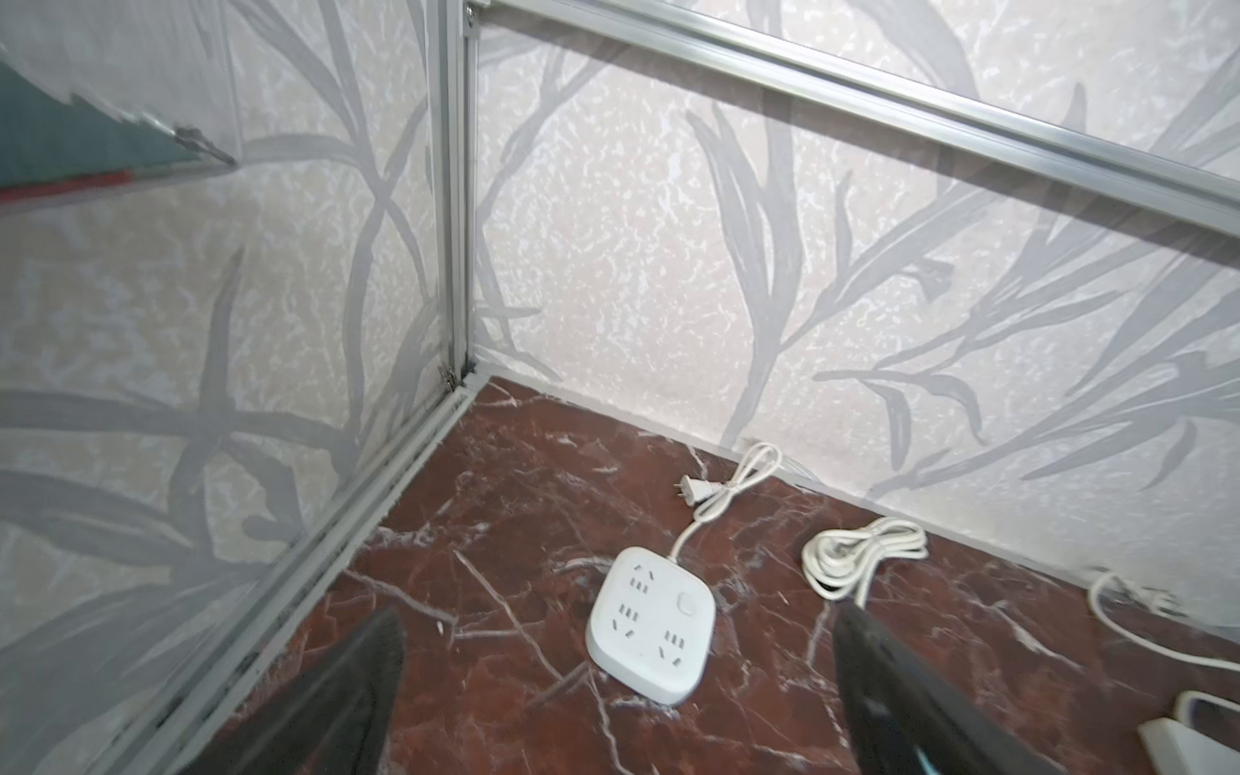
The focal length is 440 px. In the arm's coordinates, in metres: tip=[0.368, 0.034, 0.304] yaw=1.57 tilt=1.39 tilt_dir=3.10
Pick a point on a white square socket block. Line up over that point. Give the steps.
White square socket block: at (651, 617)
Going straight down, the gripper lands: below the picture
Error right in the picture ≈ 0.097 m
Error up in the picture ≈ 0.137 m
Picture right, in the arm's axes = (cos(yaw), sin(yaw)) = (cos(1.57), sin(1.57)) = (0.001, 1.000)
Picture up, in the arm's axes = (-sin(yaw), cos(yaw)) = (-1.000, 0.001)
Move = error right × picture right + error up × picture up = 0.097 × (0.001, 1.000) + 0.137 × (-1.000, 0.001) = (-0.137, 0.097) m
Goal = tip + move = (0.368, 0.034) + (-0.137, 0.097) = (0.231, 0.131) m
Length of the move = √((-0.137)² + 0.097²) = 0.168 m
Lined up before moving (within 0.02 m)? 0.168 ≥ 0.02, so no
